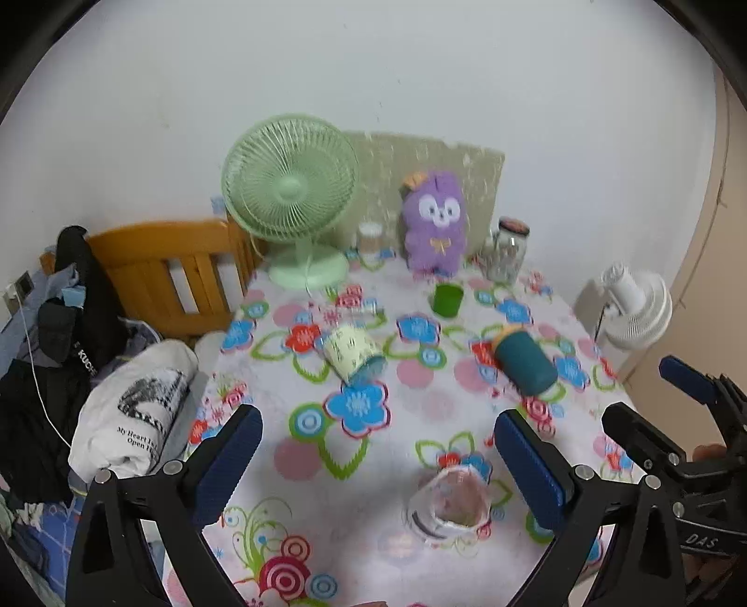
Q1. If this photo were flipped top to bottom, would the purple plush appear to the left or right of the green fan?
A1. right

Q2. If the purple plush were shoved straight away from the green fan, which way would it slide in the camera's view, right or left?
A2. right

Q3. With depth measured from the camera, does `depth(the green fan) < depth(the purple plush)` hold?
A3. yes

